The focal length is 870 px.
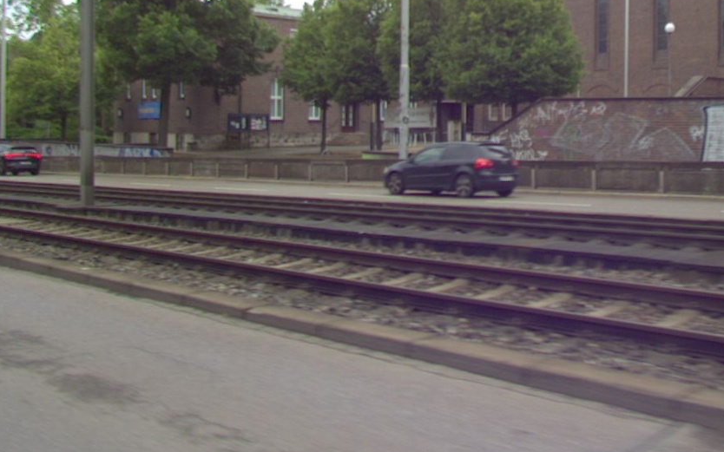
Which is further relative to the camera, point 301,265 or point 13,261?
point 13,261

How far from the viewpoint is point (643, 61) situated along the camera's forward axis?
5190cm

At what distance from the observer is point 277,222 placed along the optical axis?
16.0 meters

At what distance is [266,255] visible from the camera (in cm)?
1174

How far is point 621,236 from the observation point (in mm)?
12172

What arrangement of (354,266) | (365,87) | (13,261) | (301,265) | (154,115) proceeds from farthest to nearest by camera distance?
(154,115)
(365,87)
(13,261)
(301,265)
(354,266)

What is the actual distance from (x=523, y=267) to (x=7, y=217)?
15.5 metres

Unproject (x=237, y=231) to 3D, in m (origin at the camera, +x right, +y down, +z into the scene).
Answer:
(-1.91, 0.06, 14.28)

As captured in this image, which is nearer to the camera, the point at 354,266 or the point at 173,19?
the point at 354,266

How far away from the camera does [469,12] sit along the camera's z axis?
35.9 m

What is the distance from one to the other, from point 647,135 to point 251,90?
120 feet

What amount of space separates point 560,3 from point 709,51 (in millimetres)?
15248

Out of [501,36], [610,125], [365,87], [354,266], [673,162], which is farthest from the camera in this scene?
[365,87]

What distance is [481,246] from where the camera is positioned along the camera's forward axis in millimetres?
10890

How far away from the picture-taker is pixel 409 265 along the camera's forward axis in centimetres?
1081

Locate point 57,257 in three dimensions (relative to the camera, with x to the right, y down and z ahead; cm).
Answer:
(-409, 37, 1281)

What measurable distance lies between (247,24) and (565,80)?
18.5 m

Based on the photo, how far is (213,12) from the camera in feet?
154

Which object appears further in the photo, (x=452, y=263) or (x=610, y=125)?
(x=610, y=125)

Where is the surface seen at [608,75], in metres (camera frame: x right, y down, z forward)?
(15.88, -9.35, 54.00)

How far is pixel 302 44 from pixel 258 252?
3773 centimetres

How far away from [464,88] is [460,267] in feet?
87.2

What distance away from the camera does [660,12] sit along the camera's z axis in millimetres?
50627
